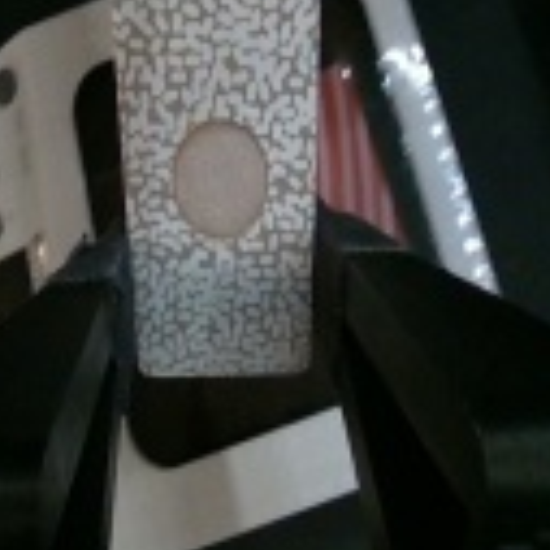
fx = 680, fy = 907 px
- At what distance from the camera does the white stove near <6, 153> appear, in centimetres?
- 25.4 centimetres
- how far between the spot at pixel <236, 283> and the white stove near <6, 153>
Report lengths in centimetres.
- 16.2 centimetres
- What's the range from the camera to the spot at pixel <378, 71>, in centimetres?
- 25.3 centimetres
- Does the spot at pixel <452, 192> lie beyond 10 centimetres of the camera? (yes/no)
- yes
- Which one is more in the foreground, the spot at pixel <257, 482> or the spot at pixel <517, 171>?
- the spot at pixel <257, 482>
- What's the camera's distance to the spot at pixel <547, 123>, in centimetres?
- 28.2 centimetres
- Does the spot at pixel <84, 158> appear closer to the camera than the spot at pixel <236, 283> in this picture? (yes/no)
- no
